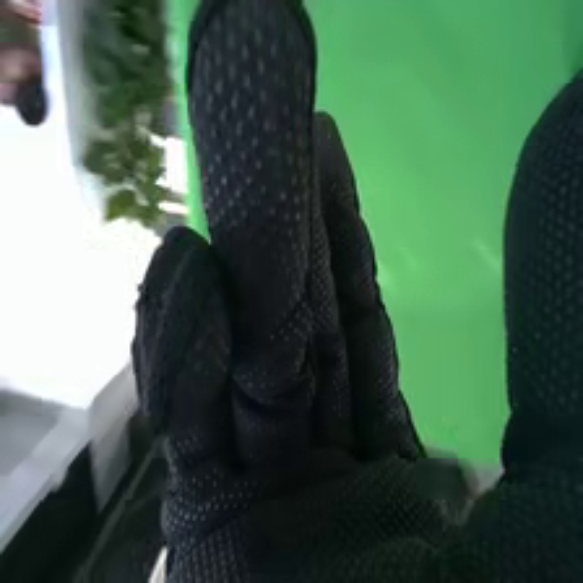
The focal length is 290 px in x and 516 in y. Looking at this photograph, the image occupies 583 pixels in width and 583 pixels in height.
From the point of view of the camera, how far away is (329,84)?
117.3 centimetres

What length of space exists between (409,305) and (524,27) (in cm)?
69.7

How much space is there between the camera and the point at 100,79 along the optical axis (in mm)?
2562

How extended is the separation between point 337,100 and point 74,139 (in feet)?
8.314

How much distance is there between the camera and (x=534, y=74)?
1.074 meters

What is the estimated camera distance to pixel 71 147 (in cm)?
254.6

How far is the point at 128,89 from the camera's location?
258.6 centimetres

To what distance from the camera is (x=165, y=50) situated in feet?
8.401

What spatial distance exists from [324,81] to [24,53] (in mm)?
1833

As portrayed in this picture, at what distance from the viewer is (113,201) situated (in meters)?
2.756

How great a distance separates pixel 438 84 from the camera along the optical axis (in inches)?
44.46

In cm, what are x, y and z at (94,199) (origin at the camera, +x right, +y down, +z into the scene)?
(-186.4, -47.5, 272.7)

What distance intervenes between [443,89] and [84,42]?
2864 millimetres

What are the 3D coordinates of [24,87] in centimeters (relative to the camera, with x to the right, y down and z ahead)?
(-162.9, -68.7, 176.5)

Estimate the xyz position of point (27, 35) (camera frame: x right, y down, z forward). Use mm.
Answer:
(-1571, -842, 1722)

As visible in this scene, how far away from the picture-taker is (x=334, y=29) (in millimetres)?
1137

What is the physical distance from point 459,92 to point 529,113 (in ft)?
0.850

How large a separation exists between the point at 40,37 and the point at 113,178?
99.2 cm
